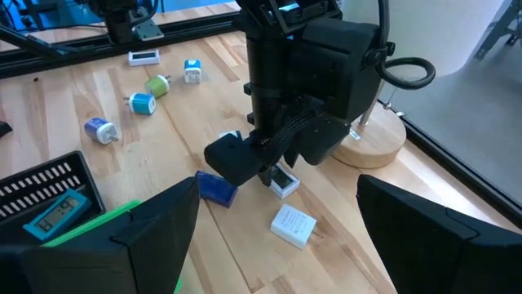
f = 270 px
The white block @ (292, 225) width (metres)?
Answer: About 0.045 metres.
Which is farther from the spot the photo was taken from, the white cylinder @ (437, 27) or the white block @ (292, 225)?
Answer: The white block.
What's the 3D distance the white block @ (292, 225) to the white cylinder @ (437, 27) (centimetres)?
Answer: About 25.6 centimetres.
